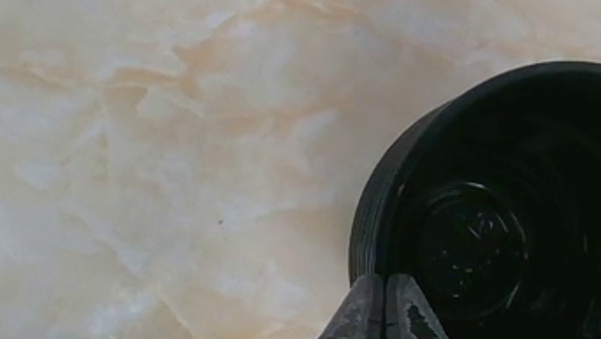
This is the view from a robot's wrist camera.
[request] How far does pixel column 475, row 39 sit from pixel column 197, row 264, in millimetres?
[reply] Somewhere around 134 millimetres.
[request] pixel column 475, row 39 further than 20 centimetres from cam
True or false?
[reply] true
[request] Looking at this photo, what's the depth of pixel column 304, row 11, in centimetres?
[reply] Looks like 28.6 centimetres.
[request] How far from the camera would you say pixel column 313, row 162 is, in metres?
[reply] It's roughly 0.283 metres from the lens.
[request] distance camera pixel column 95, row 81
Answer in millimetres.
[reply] Looks like 280 millimetres.
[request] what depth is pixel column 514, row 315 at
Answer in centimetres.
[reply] 22.7 centimetres, roughly.
